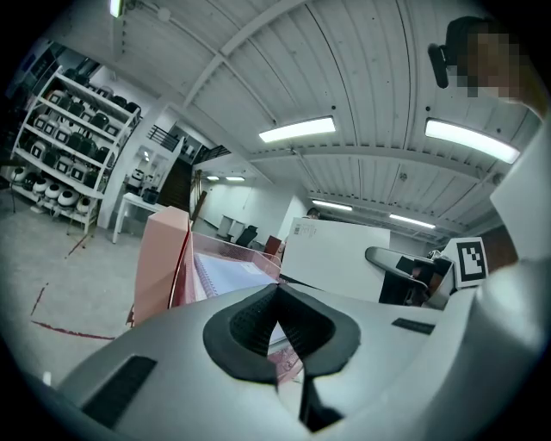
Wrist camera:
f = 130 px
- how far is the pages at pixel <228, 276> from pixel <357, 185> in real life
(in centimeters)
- about 335.5 cm
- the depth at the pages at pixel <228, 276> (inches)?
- about 9.5 in
